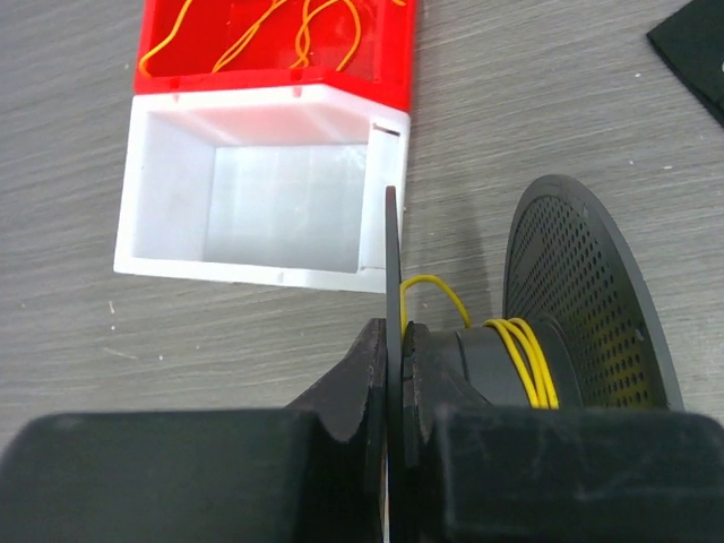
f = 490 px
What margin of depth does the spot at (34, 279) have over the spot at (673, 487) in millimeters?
440

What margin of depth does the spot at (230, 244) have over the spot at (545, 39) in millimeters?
72

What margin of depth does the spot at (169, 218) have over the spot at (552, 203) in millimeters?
186

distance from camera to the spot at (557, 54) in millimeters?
322

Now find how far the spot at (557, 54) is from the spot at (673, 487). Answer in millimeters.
352

